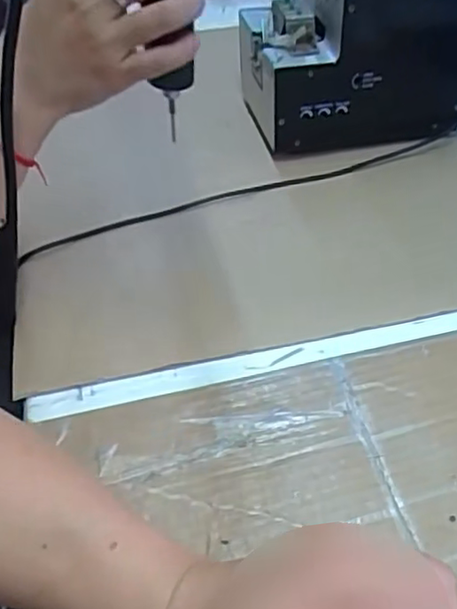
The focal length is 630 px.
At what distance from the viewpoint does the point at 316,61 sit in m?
0.55

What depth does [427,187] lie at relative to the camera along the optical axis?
564 millimetres

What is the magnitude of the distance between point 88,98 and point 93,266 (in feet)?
0.42

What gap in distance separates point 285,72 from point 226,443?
33.4 centimetres

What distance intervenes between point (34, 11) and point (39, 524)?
0.30 m

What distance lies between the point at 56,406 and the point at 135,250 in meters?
0.16

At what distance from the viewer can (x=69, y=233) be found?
1.693 ft

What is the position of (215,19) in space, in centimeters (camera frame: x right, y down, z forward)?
(-1.0, -34.2, 82.4)

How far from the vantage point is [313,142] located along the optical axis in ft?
1.95

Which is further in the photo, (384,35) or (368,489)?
(384,35)

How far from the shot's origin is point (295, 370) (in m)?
0.41

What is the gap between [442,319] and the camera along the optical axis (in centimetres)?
43.2

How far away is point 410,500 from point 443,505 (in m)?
0.02

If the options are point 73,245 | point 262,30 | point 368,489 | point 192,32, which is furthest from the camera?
point 262,30

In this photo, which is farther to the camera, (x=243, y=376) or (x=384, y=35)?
(x=384, y=35)

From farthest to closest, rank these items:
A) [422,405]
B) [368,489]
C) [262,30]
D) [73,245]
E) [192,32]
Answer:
[262,30]
[73,245]
[192,32]
[422,405]
[368,489]

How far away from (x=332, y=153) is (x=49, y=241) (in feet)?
0.88

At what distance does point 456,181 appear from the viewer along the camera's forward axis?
0.56 meters

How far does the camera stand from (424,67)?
56.4 centimetres

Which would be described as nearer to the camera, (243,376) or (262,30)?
(243,376)

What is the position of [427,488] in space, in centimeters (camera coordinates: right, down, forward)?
(11.3, 10.5, 33.7)

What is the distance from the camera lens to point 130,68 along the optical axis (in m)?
0.41

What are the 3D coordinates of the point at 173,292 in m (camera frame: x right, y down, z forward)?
(-0.041, -0.007, 0.501)
